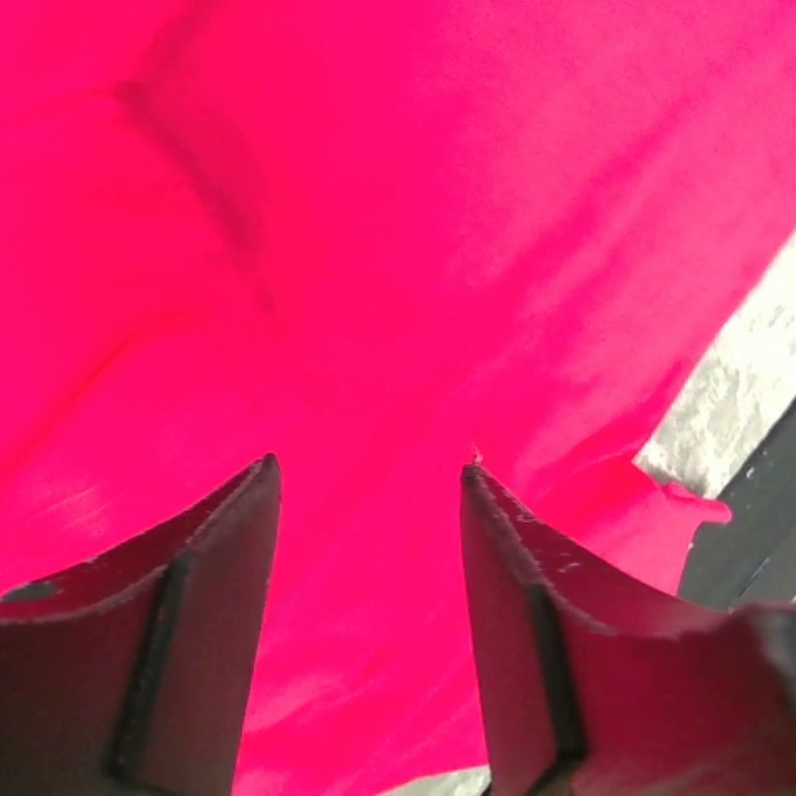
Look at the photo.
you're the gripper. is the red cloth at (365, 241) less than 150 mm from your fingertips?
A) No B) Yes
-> B
